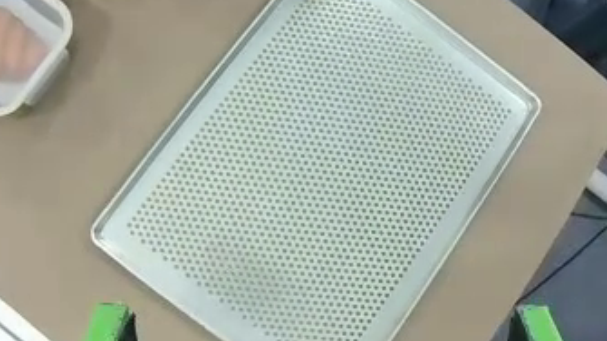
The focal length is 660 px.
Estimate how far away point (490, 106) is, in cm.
70.9
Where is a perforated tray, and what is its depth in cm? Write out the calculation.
Pixel: (294, 213)
Opposite edges: (208, 328), (439, 21)
Apparent span = √((439 - 208)² + (328 - 21)²) = 384 px
Real span ≈ 40.8 cm
Distance from the camera = focal length · real span / apparent span = 660 · 40.8 / 384 = 70.1 cm
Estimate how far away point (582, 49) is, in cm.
143.7
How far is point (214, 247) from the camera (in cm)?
64.2
